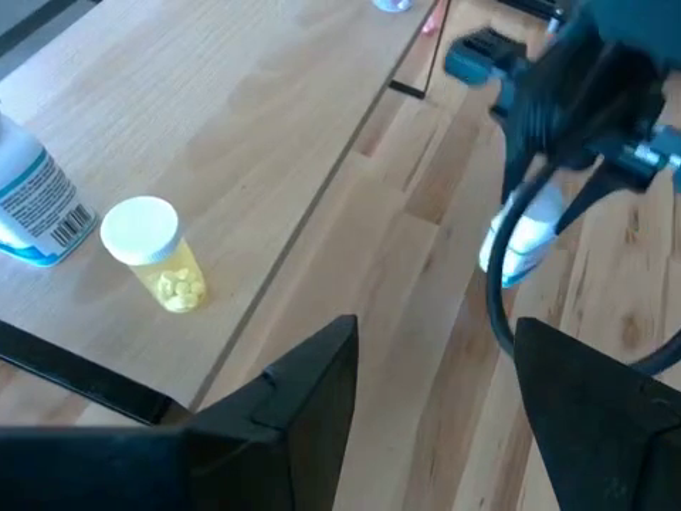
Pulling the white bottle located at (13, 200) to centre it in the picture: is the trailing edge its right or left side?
Left
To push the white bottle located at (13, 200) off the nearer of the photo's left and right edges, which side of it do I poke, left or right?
Right
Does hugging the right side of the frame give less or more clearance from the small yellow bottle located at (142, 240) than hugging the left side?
More
